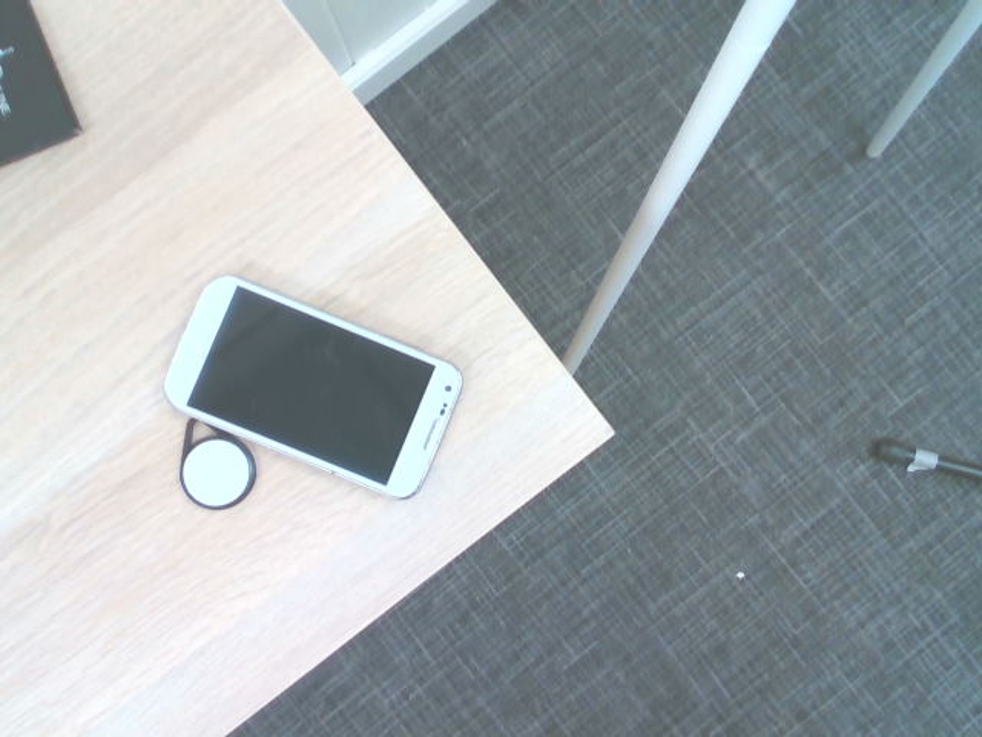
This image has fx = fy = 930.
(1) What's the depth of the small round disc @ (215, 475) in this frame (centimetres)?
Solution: 44.2 cm.
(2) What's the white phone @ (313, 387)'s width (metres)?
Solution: 0.067 m, roughly.
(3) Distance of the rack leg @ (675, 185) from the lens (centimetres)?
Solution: The depth is 56.5 cm.
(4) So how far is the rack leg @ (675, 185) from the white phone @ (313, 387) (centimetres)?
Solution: It comes to 26.0 cm.
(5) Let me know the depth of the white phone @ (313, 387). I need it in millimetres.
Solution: It's 442 mm away.
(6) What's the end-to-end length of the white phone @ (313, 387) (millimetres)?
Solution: Maybe 132 mm.
